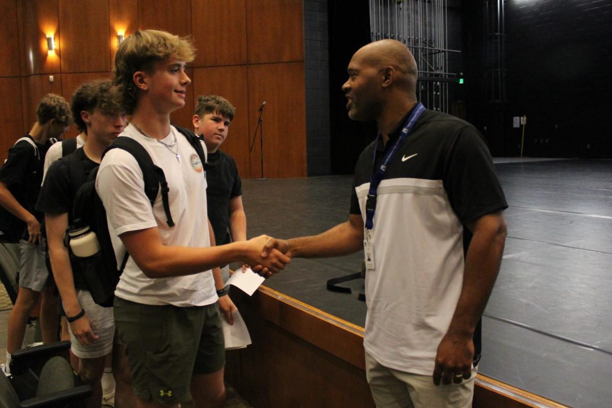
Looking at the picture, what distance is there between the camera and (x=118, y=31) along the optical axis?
9.83 metres

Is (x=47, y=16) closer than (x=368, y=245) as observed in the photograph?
No

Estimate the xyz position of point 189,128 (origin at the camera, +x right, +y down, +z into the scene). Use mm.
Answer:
(-2109, -1375, 9376)

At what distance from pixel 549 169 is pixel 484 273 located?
30.0 feet

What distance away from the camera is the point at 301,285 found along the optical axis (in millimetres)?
2465

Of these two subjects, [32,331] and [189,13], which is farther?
[189,13]

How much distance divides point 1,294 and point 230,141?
5.61 meters

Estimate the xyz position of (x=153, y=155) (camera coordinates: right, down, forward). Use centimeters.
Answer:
(-40, -13, 136)

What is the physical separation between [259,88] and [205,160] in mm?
8124

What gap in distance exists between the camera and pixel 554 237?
3.35 meters

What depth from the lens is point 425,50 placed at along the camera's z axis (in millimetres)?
11994

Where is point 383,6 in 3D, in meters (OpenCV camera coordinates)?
(1.59, -4.04, 10.51)

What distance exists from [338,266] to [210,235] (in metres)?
1.15

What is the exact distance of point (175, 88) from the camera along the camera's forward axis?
1.43 meters

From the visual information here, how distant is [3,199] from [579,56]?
1338 cm

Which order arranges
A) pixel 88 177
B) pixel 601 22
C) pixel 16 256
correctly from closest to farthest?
pixel 88 177 < pixel 16 256 < pixel 601 22

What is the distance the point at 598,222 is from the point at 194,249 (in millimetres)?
3440

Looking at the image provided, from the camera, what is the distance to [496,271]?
3.62ft

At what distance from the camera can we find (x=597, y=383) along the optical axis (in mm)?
1340

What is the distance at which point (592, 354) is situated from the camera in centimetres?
153

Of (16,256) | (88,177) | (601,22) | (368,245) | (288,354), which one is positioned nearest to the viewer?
(368,245)

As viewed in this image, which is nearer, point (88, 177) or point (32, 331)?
point (88, 177)

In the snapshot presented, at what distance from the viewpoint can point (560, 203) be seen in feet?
15.8
